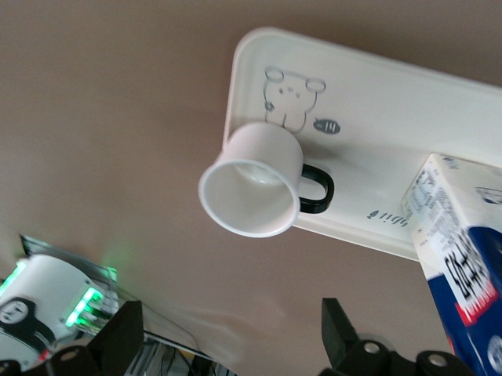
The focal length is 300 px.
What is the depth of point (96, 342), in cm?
11.5
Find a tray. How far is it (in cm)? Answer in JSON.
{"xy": [369, 117], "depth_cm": 29.7}
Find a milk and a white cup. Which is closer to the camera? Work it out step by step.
Milk: at (463, 251), depth ≈ 22.8 cm
White cup: at (259, 184), depth ≈ 37.6 cm
Depths: 22.8 < 37.6
Closer: milk
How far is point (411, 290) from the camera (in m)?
0.434
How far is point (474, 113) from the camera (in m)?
0.272
